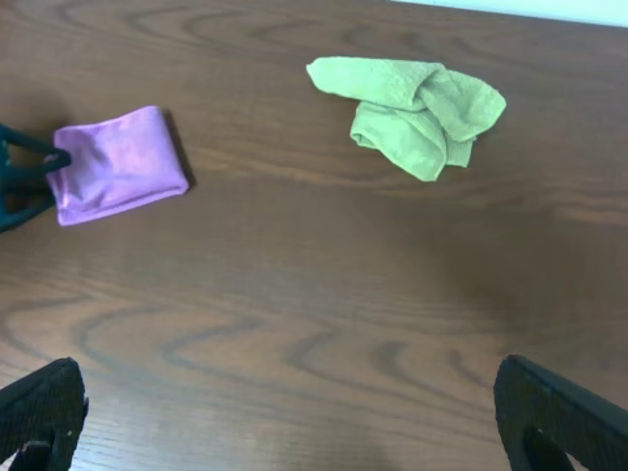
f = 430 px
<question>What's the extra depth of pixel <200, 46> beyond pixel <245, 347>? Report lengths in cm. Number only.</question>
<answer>15.3</answer>
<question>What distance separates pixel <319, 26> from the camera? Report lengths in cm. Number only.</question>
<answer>64.1</answer>
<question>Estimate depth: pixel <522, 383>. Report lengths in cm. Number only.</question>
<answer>8.8</answer>
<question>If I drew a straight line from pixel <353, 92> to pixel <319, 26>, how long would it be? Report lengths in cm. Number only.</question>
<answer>15.4</answer>
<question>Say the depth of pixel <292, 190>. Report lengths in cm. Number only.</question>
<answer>53.2</answer>
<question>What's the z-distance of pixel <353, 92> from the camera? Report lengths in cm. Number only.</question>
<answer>56.5</answer>
